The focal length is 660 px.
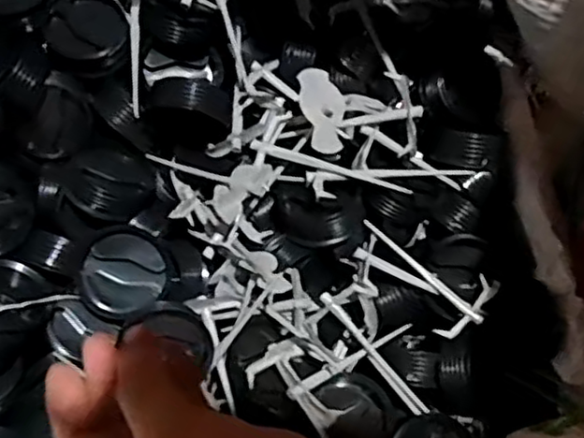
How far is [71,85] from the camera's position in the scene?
557 millimetres

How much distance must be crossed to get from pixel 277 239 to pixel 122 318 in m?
0.136

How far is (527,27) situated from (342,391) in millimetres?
333

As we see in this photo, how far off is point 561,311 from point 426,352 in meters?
0.120

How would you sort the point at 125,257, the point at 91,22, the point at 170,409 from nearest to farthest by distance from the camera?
the point at 170,409 < the point at 125,257 < the point at 91,22

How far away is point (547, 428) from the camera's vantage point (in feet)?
1.541

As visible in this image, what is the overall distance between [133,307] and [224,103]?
6.78 inches

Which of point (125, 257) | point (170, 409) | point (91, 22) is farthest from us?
point (91, 22)

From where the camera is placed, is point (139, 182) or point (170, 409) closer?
point (170, 409)

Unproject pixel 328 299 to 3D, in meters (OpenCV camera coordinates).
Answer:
(0.029, 0.063, 0.512)

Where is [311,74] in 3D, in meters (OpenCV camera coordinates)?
(0.016, -0.111, 0.517)

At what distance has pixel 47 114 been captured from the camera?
58.5 centimetres

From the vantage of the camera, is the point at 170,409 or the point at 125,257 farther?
the point at 125,257

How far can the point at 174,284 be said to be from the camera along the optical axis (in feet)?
1.777

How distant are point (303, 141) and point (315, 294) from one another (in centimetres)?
12.8

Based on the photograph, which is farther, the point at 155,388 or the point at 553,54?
the point at 553,54

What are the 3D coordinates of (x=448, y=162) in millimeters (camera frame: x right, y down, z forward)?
(130, -46, 540)

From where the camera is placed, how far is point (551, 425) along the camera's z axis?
1.546 feet

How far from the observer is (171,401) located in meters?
0.260

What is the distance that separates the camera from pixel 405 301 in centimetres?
53.9

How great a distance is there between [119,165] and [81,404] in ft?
0.961

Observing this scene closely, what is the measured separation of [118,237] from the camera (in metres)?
0.518

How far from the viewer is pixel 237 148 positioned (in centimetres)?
53.3
